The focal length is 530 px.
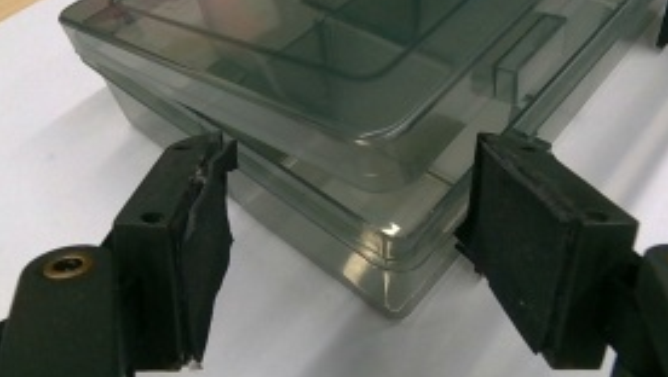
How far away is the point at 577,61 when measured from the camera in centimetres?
14.7

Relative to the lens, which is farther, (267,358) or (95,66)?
(95,66)

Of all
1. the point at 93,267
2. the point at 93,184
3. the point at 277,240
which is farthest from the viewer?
the point at 93,184

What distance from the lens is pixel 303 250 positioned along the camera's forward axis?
15.3 cm

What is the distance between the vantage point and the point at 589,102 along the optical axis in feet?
0.595

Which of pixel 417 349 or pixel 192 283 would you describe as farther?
pixel 417 349

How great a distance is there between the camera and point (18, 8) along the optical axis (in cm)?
30.5

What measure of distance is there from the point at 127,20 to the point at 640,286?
157 mm

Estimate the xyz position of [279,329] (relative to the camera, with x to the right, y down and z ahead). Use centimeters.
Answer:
(-1.5, 3.8, 14.1)

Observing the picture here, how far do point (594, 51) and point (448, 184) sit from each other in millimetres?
85

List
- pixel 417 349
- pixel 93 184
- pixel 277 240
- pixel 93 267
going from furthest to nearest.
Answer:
pixel 93 184
pixel 277 240
pixel 417 349
pixel 93 267

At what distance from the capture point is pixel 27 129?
202 mm

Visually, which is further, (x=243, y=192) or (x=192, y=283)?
(x=243, y=192)

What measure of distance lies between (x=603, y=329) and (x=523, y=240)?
0.052ft

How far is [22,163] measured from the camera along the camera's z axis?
19.1cm

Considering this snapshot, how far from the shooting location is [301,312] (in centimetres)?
14.3

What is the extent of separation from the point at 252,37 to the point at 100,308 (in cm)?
10.5

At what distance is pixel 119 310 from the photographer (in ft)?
0.214

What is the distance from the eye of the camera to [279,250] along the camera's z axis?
156mm

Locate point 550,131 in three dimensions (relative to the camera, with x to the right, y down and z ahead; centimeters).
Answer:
(6.5, -1.7, 16.0)

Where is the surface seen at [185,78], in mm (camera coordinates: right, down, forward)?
(-38, -28, 132)

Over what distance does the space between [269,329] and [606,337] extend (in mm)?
88

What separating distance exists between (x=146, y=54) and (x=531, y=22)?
0.103 m
